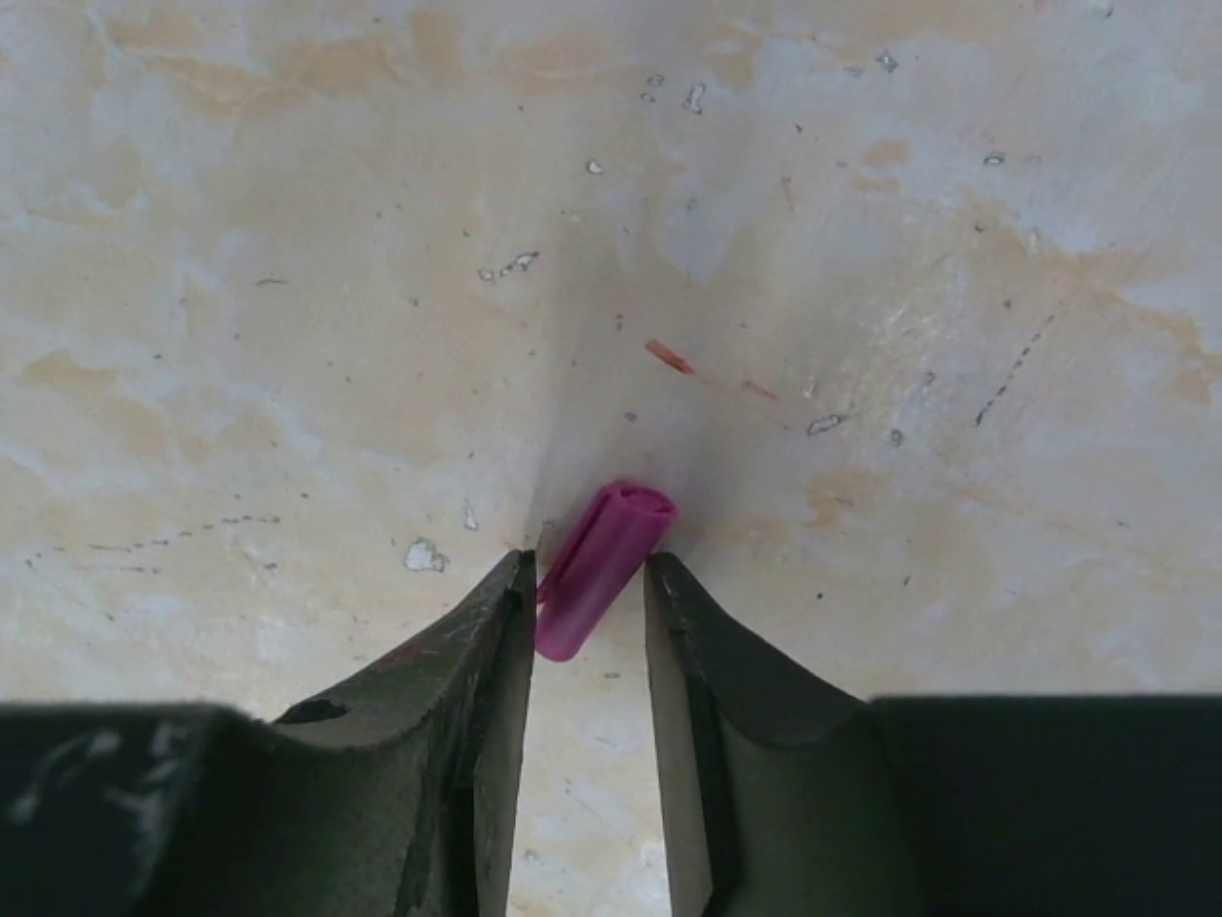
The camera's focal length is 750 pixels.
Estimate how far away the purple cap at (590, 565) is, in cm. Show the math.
Physical span ≈ 1.5 cm
Edges: (563, 546), (623, 589)
Span in the image = √((623 − 563)² + (589 − 546)²) = 74 px
Depth = focal length × physical span / span in the image = 750 × 1.5 / 74 = 15.2 cm
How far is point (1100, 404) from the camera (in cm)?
12.7
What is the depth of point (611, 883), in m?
0.192
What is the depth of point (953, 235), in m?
0.119
